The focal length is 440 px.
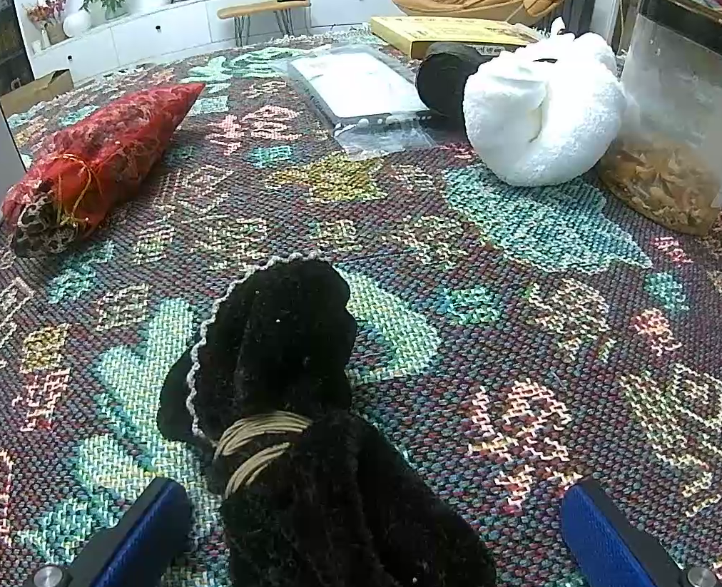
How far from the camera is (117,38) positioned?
209.7 cm

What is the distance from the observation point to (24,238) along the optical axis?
16.2cm

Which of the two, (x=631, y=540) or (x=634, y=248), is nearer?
(x=631, y=540)

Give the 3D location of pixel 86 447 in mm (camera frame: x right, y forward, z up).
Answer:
(-90, 117, -47)

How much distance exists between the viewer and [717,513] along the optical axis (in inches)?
3.72

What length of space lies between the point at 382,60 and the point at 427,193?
19.8 centimetres

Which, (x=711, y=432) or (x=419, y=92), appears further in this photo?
(x=419, y=92)

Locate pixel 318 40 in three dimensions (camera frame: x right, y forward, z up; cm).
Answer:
(-4.9, 44.0, 29.0)

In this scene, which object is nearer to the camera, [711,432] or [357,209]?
[711,432]

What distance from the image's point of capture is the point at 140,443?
0.389 feet

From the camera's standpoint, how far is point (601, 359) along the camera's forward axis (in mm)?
139

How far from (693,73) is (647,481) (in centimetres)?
18.4

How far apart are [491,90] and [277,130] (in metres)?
0.138

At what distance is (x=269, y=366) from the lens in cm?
10.5

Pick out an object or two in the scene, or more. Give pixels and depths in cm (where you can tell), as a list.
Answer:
- black velvet pouch [324, 508]
- red pouch [103, 166]: 18.2 cm
- clear jar [687, 115]

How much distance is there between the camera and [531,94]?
182mm

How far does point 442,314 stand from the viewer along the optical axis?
0.154 meters

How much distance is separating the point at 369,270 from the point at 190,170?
132mm
